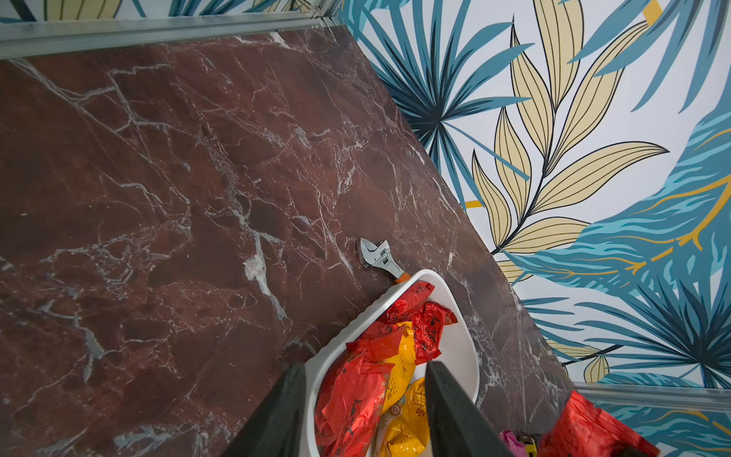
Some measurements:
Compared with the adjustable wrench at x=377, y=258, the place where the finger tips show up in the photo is lower.
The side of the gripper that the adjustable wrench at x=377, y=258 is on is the right.
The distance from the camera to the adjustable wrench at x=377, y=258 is 35.4 centimetres.
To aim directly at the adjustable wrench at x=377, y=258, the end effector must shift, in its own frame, down.
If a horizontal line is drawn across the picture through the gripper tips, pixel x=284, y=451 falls below it.
